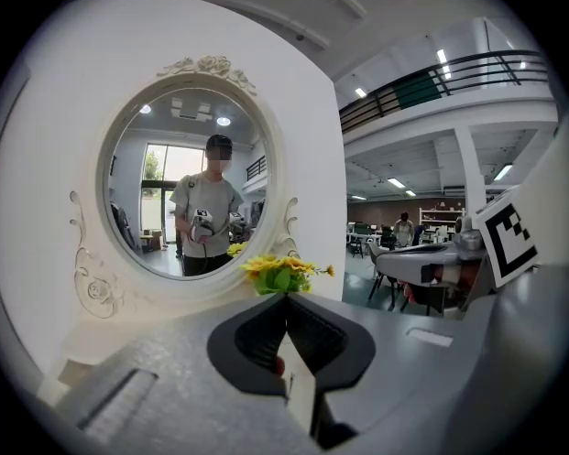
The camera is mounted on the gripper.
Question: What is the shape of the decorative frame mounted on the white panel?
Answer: The frame is oval.

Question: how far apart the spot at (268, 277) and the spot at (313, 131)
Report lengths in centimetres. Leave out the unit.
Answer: 57.4

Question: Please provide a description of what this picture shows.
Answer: A black-jawed gripper is positioned before a white vanity with an ornate mirror and yellow flowers, while the mirror reflects a person holding a device and a large room with chairs and an upper railing extends to the right.

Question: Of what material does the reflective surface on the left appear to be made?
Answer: It appears to be made of mirrored glass.

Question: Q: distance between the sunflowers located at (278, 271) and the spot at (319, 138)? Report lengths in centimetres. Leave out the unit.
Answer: 55.6

